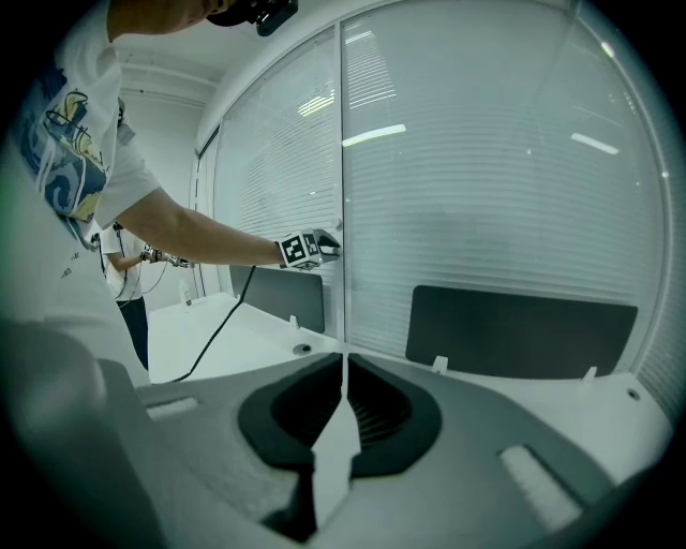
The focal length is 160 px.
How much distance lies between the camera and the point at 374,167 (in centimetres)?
43.7

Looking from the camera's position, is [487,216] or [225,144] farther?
[225,144]

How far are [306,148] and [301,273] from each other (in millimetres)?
504

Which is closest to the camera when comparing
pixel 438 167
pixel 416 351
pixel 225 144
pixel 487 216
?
pixel 487 216

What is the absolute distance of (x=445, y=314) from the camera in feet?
1.208

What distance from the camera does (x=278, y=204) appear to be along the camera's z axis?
66.3 cm

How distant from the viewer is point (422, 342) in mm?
408

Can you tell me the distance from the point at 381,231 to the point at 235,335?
0.691 m

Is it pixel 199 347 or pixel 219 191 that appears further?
pixel 219 191

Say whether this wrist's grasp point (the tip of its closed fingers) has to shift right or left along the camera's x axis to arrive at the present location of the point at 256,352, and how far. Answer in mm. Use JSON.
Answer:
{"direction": "left", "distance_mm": 296}

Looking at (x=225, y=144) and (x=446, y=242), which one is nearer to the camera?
(x=446, y=242)

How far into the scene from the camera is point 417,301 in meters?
0.403

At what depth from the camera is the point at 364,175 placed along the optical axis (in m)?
0.456

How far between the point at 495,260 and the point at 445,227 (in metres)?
0.154

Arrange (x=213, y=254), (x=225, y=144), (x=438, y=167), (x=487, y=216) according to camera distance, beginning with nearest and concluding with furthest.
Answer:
(x=213, y=254), (x=487, y=216), (x=438, y=167), (x=225, y=144)

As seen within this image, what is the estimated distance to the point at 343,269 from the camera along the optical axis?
533mm

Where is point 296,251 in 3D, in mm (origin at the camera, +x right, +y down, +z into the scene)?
(-104, -47, 341)

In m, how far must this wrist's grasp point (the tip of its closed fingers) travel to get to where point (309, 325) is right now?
0.567

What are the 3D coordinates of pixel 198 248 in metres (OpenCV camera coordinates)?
(-0.282, -0.049, 0.250)

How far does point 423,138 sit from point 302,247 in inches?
17.57

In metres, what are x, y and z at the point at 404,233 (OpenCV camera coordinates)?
(0.167, -0.111, 0.428)

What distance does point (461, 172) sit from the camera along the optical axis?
323mm

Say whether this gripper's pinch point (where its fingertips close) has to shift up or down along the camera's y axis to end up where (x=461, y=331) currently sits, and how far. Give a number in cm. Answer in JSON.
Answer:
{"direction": "down", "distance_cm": 9.7}

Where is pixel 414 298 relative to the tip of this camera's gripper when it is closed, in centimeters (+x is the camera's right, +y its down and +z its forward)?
(19.2, 1.4, 30.1)

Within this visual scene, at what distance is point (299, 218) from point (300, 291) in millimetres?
289

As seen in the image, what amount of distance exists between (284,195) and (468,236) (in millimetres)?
686

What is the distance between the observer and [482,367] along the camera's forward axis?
12.74 inches
